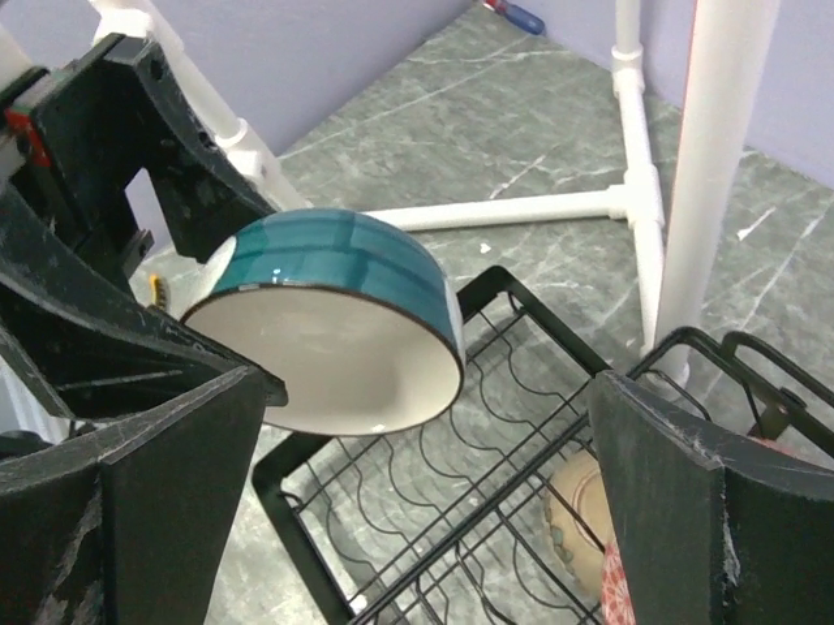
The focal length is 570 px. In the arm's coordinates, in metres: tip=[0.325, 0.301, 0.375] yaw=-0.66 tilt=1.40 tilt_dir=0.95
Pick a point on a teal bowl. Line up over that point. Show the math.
Teal bowl: pixel (325, 298)
Going straight down, the gripper lands at: (550, 543)
Gap right in the image ≈ -0.044 m
Gap up in the image ≈ 0.044 m
Image right, in the arm's axes = (cos(yaw), sin(yaw)) = (cos(-0.66), sin(-0.66)) = (0.790, -0.613)
Image up, in the arm's axes = (-sin(yaw), cos(yaw)) = (0.613, 0.790)
Move = gap right * image right + gap up * image up = -0.044 * (0.790, -0.613) + 0.044 * (0.613, 0.790) = (-0.008, 0.062) m
Goal = tip + move = (0.325, 0.301) + (-0.008, 0.062) = (0.317, 0.363) m
Length of the move = sqrt((-0.008)^2 + 0.062^2) = 0.063 m
Lined up to begin with (within 0.02 m)? 0.063 >= 0.02, so no
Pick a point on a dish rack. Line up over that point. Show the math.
Dish rack: pixel (404, 513)
Going straight down, the gripper lands at: (550, 543)
Gap right in the image ≈ -0.128 m
Gap up in the image ≈ 0.034 m
Image right, in the arm's axes = (cos(yaw), sin(yaw)) = (cos(-0.66), sin(-0.66)) = (0.790, -0.613)
Image up, in the arm's axes = (-sin(yaw), cos(yaw)) = (0.613, 0.790)
Move = gap right * image right + gap up * image up = -0.128 * (0.790, -0.613) + 0.034 * (0.613, 0.790) = (-0.080, 0.105) m
Goal = tip + move = (0.325, 0.301) + (-0.080, 0.105) = (0.245, 0.406) m
Length of the move = sqrt((-0.080)^2 + 0.105^2) = 0.132 m
Lined up to begin with (within 0.02 m)? 0.132 >= 0.02, so no
